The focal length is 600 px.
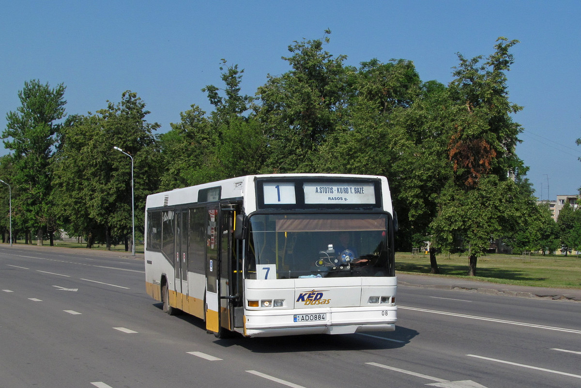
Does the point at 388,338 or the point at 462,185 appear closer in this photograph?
the point at 388,338

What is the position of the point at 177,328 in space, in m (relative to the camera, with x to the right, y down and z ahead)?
(-2.32, 2.76, 12.36)

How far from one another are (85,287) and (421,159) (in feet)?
72.1

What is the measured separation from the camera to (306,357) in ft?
29.9

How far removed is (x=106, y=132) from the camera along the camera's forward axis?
2504 inches

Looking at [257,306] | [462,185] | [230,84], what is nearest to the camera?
[257,306]

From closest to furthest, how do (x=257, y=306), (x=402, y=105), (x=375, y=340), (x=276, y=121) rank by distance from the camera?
(x=257, y=306), (x=375, y=340), (x=276, y=121), (x=402, y=105)

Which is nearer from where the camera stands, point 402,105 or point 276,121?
point 276,121

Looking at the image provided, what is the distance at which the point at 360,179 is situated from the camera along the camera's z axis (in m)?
9.98

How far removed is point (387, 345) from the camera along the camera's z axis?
10211 millimetres

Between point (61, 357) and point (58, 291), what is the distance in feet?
37.9

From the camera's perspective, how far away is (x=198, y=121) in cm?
7075

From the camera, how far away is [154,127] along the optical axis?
65.4 m

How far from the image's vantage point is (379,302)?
952 centimetres

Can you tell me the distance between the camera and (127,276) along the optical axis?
2714 cm

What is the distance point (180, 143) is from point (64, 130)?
60.5ft

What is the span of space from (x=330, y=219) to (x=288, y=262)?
39.2 inches

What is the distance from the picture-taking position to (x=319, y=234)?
9406mm

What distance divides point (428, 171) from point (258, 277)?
27.9 m

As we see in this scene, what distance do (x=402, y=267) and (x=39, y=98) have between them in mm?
56700

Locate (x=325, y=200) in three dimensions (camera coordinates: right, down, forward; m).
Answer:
(0.57, 0.10, 9.66)

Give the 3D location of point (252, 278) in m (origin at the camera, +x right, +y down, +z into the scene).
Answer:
(-0.58, 1.27, 9.03)

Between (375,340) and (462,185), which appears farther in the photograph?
(462,185)
